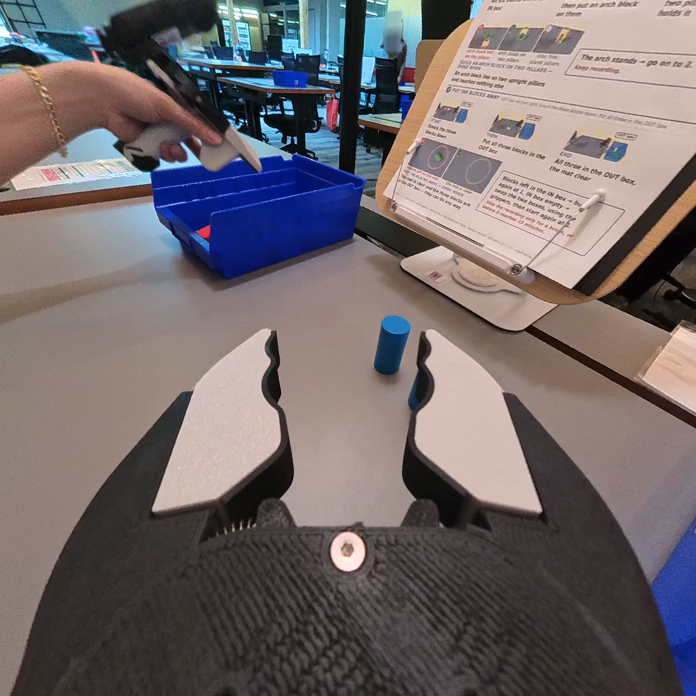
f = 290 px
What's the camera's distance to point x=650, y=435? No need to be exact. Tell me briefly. Maybe 29 centimeters.
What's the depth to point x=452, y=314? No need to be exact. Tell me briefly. Depth: 41 centimeters.
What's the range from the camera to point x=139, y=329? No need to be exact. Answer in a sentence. Its depth is about 35 centimeters.
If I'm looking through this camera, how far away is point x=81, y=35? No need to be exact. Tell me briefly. Around 440 centimeters.
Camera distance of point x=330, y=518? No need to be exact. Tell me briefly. 22 centimeters from the camera.
